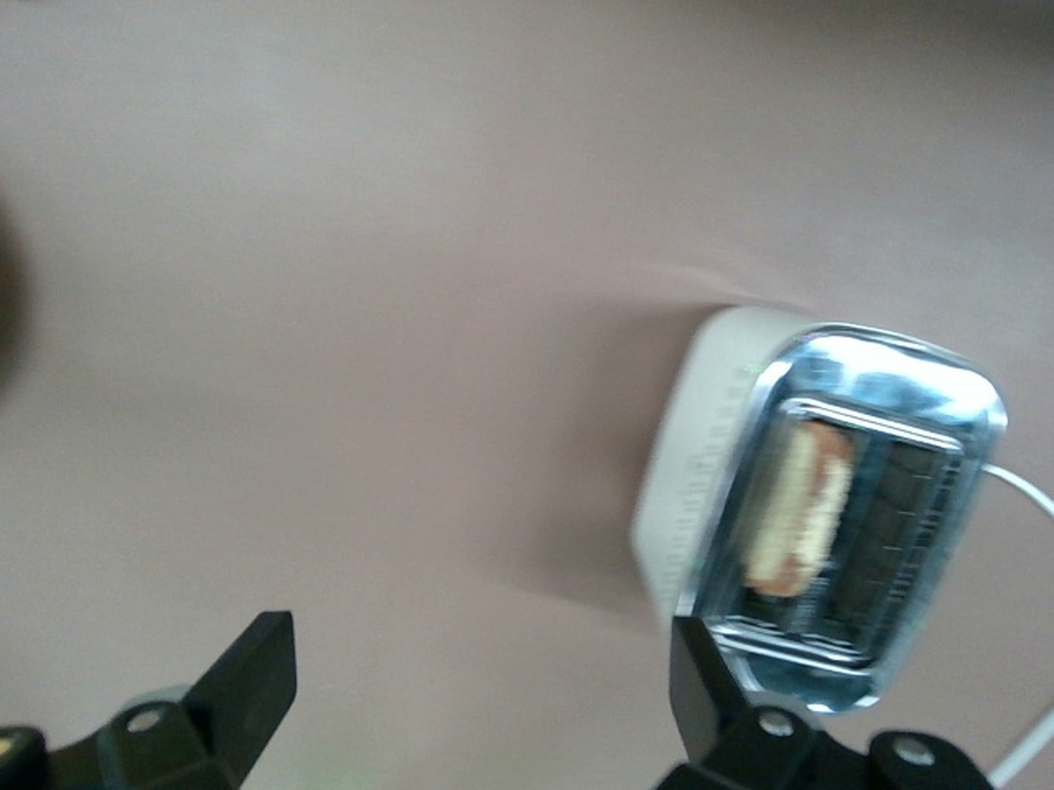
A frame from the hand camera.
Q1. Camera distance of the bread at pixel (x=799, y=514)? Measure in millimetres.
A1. approx. 380 millimetres

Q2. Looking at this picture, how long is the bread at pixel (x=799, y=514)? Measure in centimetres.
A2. approx. 11.3 centimetres

